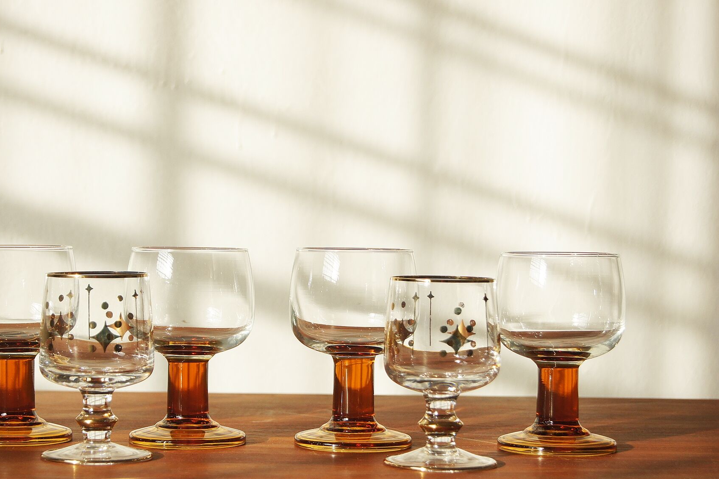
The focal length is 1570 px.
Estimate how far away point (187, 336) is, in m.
0.939
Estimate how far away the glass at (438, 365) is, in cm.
89.9
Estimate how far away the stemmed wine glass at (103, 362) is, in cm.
91.3
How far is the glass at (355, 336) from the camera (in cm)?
97.3
